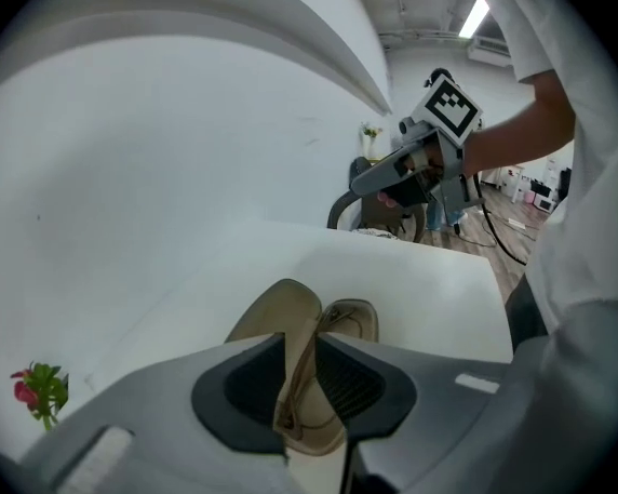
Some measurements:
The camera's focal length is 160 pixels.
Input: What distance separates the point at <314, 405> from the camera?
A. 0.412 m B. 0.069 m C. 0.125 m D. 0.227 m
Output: C
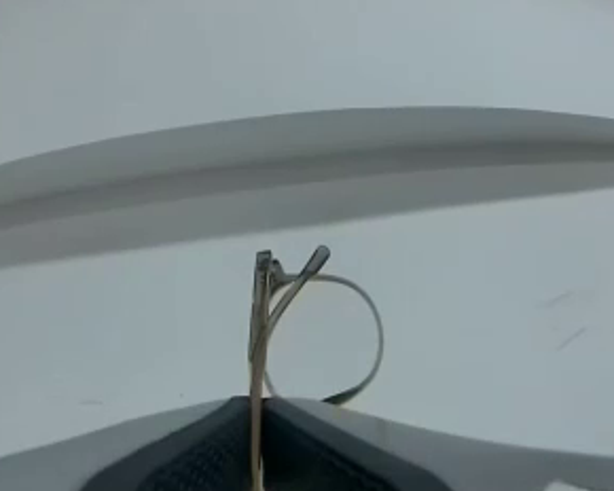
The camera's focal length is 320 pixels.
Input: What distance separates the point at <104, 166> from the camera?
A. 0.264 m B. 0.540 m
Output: B
